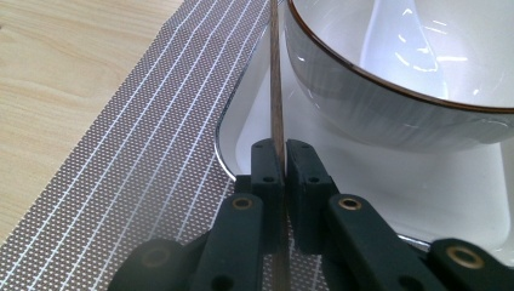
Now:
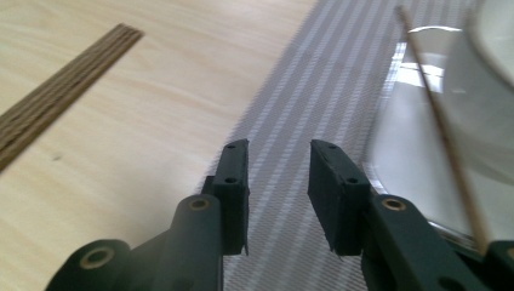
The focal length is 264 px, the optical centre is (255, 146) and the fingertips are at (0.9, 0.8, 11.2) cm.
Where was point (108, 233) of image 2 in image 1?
out of view
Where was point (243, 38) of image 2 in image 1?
[115, 21]
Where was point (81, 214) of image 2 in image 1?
out of view
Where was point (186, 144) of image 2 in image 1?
[35, 145]
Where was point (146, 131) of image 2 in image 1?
out of view
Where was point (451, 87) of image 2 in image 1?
[295, 56]
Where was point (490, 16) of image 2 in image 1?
out of view
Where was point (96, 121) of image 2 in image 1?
out of view
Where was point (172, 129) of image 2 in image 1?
[22, 129]
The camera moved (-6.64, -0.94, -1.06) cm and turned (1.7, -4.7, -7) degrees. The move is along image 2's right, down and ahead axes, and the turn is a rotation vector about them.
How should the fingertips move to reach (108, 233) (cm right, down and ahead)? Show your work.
Match in image 1: out of view, so can't triangulate
Depth by eye ≈ 14.0 cm
Right of the camera = (x - centre x) * depth / focal length = (108 - 255) * 14.0 / 264 = -7.8 cm
Down from the camera = (y - centre y) * depth / focal length = (233 - 146) * 14.0 / 264 = 4.6 cm
Offset = (right, down, depth) - fingertips = (-7.8, 4.6, 14.0) - (0.9, 0.8, 11.2) = (-8.7, 3.8, 2.8) cm
Would closing now pinch that exact spot? no
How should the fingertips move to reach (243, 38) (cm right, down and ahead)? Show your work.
Match in image 1: (115, 21)
Lens distortion: small
With the camera's turn undone = (115, 21) rotated by (-1.7, 4.7, 7) degrees = (158, 21)
Disparity in x = 158 - 243 = -85 px
Pixels from centre = 158 - 255 = -97 px
Depth = (focal length * move right - pixels from centre * move ahead) / disparity = (264 * (-6.64) - (-97) * (-1.06)) / (-85) = (-1752.96 - 102.82) / (-85) = -1855.78 / (-85) = 21.8 cm
Right of the camera = (x - centre x) * depth / focal length = (243 - 255) * 21.8 / 264 = -1.0 cm
Down from the camera = (y - centre y) * depth / focal length = (38 - 146) * 21.8 / 264 = -8.9 cm
Offset = (right, down, depth) - fingertips = (-1.0, -8.9, 21.8) - (0.9, 0.8, 11.2) = (-1.9, -9.7, 10.6) cm
Would closing now pinch that exact spot? no
